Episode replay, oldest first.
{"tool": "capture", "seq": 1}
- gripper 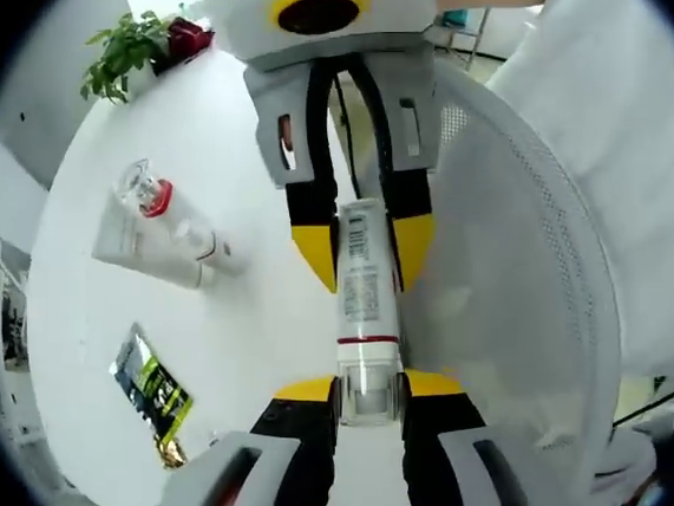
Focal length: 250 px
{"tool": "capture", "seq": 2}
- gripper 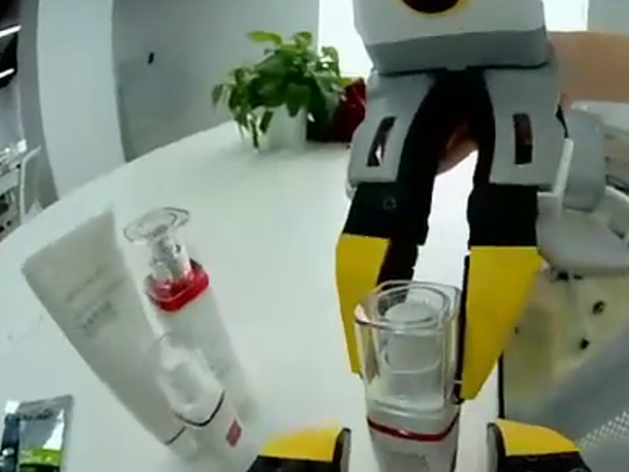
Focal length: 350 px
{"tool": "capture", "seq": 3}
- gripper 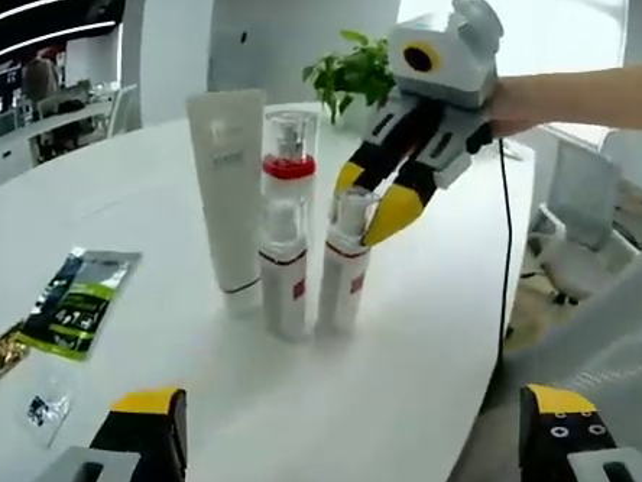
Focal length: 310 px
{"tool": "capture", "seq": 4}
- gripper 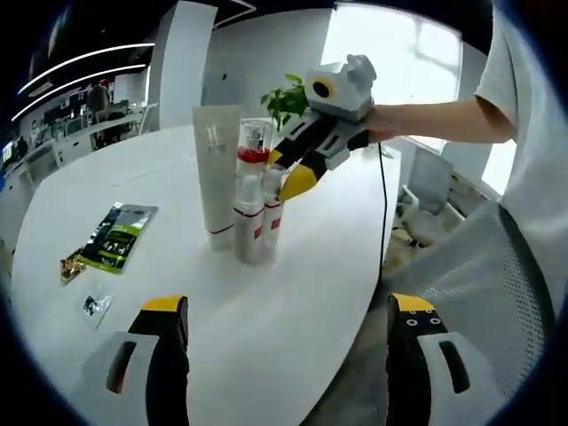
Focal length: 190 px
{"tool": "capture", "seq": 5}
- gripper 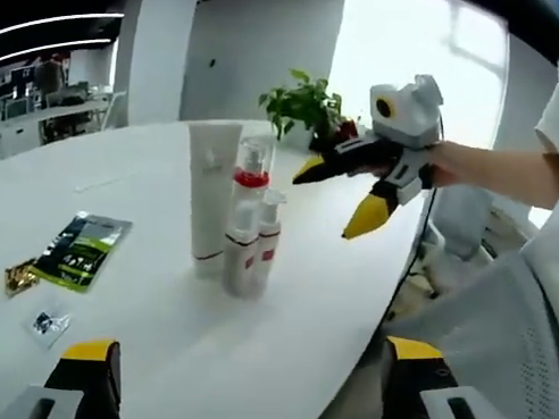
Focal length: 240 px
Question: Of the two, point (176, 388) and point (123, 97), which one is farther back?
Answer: It's point (123, 97).

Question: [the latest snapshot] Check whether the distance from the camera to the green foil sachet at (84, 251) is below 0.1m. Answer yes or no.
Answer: no

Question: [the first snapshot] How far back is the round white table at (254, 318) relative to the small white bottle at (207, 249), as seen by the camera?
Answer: 0.062m.

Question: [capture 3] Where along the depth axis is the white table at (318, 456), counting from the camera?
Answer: It's 0.164m away.

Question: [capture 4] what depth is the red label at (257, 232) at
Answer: The depth is 0.219m.

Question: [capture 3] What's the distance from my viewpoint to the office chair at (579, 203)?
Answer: Its depth is about 1.094m.

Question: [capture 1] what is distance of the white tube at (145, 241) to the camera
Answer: Somewhere near 0.180m.

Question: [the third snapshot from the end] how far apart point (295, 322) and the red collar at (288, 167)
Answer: Roughly 0.122m.

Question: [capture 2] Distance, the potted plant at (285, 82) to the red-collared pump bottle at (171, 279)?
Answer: Looks like 0.763m.

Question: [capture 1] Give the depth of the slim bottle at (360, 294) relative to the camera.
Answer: Roughly 0.116m from the viewpoint.

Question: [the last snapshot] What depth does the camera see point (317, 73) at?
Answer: About 2.303m from the camera.

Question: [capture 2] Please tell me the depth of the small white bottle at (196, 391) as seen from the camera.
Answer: The camera is 0.162m from the small white bottle at (196, 391).

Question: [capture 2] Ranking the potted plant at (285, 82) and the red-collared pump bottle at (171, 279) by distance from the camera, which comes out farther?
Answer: The potted plant, I'd say.

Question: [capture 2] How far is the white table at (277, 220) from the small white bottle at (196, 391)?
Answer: approx 0.407m

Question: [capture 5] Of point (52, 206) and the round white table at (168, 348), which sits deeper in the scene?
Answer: Point (52, 206), I'd say.

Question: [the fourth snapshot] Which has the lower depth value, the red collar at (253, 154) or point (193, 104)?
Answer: Looks like the red collar at (253, 154).

